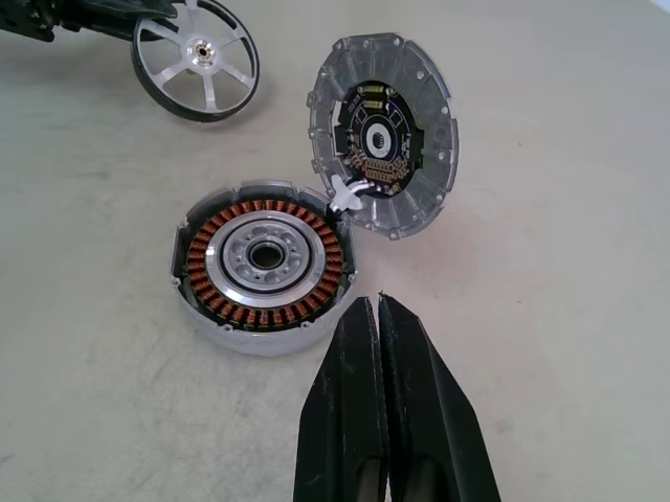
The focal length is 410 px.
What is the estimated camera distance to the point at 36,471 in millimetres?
162

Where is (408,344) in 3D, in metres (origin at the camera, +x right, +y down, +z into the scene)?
(0.015, 0.018, 0.078)

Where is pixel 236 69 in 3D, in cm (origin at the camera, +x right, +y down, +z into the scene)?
(-6.8, -12.9, 30.0)

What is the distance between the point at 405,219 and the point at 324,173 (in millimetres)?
56

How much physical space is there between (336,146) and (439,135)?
62 mm

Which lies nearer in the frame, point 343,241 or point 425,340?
point 425,340

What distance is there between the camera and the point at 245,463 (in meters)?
0.171

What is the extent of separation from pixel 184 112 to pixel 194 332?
153 mm

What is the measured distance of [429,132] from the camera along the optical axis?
0.164m

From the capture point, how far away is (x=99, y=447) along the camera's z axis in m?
0.167

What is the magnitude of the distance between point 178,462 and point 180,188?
15.6 cm

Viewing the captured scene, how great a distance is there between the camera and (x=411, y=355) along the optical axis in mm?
76

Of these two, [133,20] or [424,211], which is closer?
[424,211]

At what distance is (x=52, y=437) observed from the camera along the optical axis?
0.169 m

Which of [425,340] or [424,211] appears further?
[424,211]

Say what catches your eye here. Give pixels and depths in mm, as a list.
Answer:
- silver hub (264, 257): 205 mm

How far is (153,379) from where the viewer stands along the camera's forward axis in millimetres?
185

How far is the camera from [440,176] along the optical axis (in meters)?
0.165
